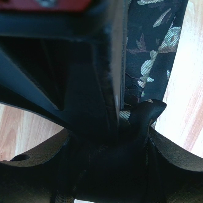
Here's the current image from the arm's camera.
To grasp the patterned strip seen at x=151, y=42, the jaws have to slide right.
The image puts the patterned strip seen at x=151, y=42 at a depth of 14 cm.
